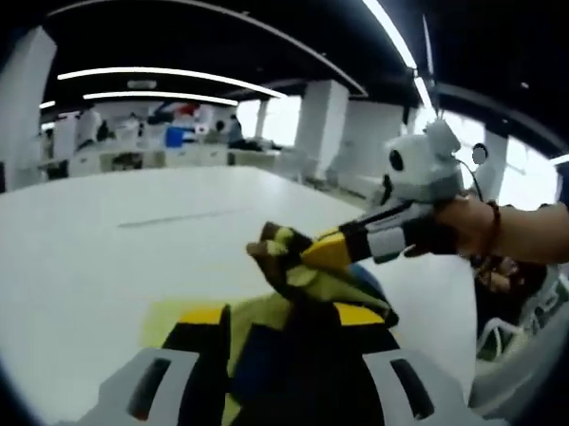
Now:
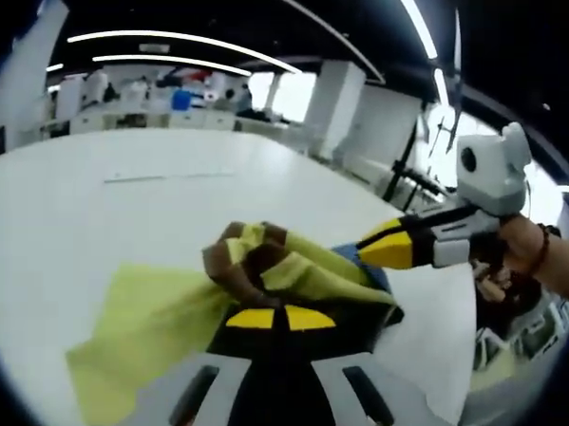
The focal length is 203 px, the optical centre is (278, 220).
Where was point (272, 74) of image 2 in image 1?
[258, 101]
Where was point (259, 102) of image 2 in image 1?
[249, 131]
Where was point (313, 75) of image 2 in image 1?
[298, 97]
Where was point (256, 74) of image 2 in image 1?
[242, 103]
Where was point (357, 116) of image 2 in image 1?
[345, 133]
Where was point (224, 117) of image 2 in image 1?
[217, 150]
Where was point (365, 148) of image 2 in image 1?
[356, 164]
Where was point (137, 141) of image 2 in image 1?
[140, 184]
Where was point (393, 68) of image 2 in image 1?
[374, 80]
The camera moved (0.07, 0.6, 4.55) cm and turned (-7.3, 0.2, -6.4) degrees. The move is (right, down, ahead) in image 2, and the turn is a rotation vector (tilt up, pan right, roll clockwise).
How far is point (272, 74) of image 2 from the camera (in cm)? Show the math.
Match in image 1: (258, 101)
Lens distortion: too large to triangulate
Depth ≈ 488.4 cm
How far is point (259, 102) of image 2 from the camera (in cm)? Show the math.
Match in image 1: (249, 131)
Lens distortion: too large to triangulate
Depth ≈ 522.7 cm
